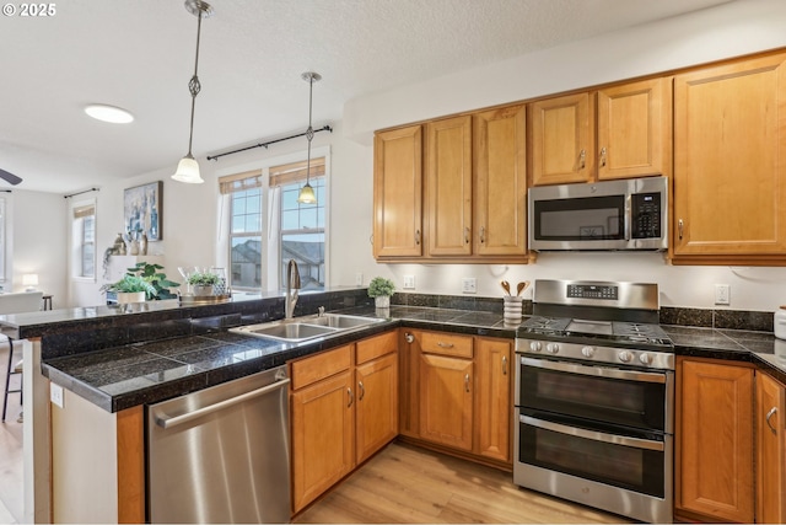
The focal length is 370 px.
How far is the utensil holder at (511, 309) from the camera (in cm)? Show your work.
Endpoints: (513, 296), (513, 323)
Actual size ≈ 18.7 cm
Size in pixels = 323 - 296 = 27 px
Distance = focal length * actual size / size in pixels = 370 * 18.7 / 27 = 256.3 cm
